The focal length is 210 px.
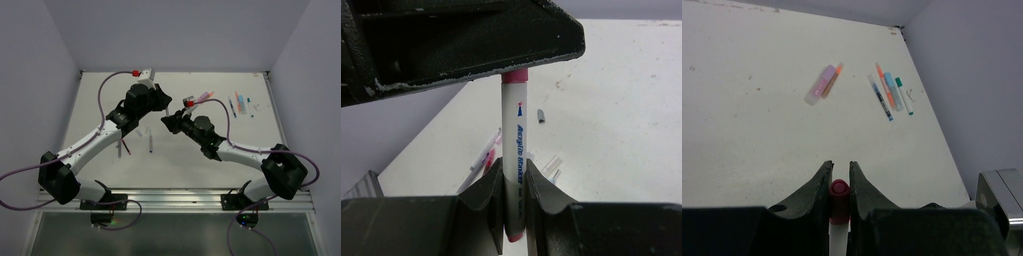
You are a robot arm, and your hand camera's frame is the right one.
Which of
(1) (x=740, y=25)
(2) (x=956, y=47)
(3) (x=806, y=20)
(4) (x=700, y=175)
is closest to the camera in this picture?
(4) (x=700, y=175)

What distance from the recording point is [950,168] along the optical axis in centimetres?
64.7

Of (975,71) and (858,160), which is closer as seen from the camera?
(858,160)

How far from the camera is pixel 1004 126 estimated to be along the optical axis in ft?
1.941

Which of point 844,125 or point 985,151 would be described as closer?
point 844,125

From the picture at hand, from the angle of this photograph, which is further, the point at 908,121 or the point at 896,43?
the point at 896,43

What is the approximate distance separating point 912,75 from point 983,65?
208mm

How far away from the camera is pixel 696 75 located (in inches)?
13.84

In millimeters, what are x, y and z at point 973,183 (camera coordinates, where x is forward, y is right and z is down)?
(683, 393, 178)

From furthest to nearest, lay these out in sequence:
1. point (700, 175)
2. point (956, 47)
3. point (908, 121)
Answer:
1. point (956, 47)
2. point (908, 121)
3. point (700, 175)

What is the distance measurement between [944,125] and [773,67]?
58.3 centimetres

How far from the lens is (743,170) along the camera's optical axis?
344 millimetres

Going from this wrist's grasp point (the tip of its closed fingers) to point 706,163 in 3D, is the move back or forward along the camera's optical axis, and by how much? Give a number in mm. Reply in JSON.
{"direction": "forward", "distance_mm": 172}

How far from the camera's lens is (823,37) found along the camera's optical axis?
53.6 centimetres

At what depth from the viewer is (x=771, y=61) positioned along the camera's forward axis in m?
0.437

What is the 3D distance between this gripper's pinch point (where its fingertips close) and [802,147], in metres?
0.282

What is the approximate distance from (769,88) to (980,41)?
0.599 meters

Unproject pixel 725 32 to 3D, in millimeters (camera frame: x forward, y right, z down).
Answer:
(403, -256, -191)

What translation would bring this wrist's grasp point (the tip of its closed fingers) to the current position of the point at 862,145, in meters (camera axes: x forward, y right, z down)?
(0.344, 0.022, 0.014)

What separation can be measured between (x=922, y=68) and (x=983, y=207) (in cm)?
70.0

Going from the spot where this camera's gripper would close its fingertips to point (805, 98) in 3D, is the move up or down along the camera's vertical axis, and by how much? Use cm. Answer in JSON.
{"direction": "up", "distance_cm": 9.0}

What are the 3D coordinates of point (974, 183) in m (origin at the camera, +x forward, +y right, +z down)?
(0.681, 0.394, 0.177)

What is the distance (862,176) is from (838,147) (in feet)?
1.142

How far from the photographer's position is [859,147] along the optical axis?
0.486m

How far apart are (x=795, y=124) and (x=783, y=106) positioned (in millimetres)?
44

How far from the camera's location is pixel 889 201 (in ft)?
0.263

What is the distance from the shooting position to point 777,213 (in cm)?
6.4
